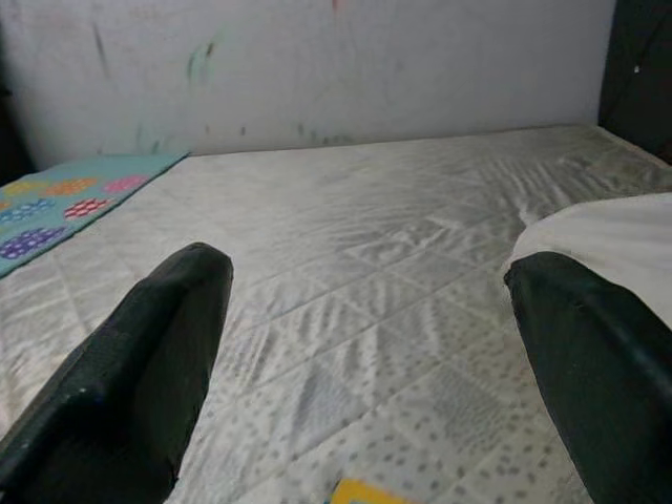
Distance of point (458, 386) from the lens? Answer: 438 mm
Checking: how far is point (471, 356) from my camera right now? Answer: 475 mm
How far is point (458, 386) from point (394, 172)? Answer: 684 mm
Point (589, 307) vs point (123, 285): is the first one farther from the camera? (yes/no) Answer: No
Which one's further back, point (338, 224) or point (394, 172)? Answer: Point (394, 172)
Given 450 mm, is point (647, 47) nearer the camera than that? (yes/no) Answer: No
